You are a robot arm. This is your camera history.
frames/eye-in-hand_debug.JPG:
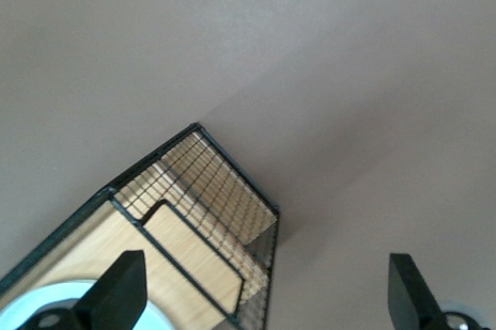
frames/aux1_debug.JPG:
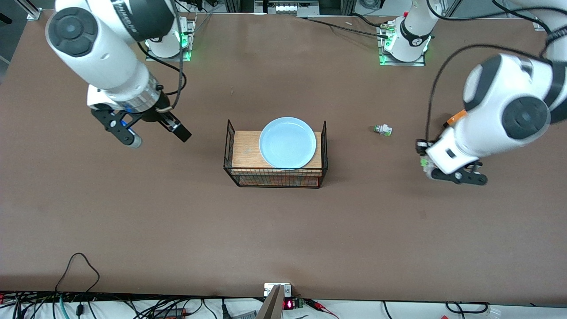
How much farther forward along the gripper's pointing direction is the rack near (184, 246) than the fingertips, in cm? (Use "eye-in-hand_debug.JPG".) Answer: 20
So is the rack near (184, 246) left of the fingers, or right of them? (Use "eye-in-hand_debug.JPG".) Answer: left
